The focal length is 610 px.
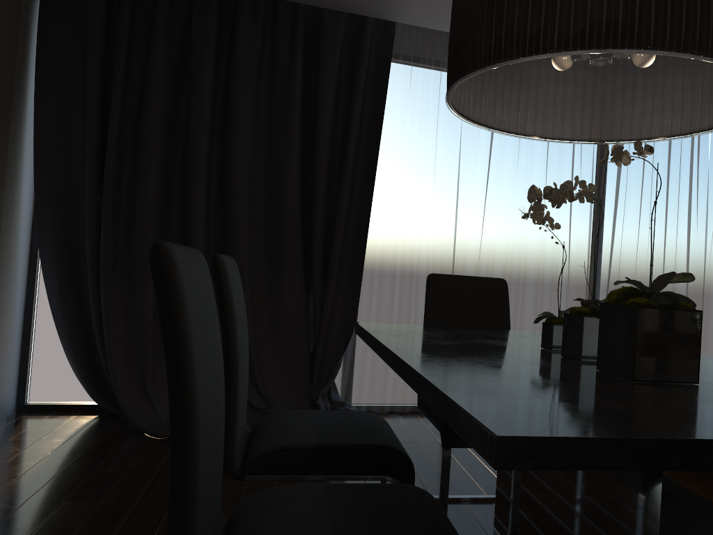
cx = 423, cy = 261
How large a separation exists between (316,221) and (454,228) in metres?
1.01

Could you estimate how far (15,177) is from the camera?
329 centimetres

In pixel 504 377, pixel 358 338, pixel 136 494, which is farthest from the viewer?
pixel 358 338

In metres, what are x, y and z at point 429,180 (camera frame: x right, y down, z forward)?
(0.04, -0.57, 4.27)

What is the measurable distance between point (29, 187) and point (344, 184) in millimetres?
1798

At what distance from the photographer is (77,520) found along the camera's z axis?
2168 mm

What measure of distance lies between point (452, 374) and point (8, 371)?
10.8 feet

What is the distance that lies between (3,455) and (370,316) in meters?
2.12

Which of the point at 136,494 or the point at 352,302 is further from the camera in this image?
the point at 352,302

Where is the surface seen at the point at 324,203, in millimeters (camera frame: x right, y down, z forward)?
(-632, -368, 3911)

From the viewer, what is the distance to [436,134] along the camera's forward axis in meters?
4.28

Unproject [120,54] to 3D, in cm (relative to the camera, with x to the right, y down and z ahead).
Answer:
(-173, -118, 349)

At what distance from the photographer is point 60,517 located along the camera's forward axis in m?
2.18

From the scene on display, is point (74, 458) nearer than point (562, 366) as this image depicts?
No

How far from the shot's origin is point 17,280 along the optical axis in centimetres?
343

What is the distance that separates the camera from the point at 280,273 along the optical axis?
12.5 ft

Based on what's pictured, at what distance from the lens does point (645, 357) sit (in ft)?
4.00

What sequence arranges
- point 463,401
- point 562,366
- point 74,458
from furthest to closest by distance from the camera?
point 74,458 → point 562,366 → point 463,401

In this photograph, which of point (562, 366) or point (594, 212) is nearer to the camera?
point (562, 366)

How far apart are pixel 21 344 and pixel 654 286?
12.0ft

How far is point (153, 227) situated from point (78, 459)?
1.30m

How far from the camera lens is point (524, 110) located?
1.70 meters

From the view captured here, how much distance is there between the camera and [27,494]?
237 centimetres
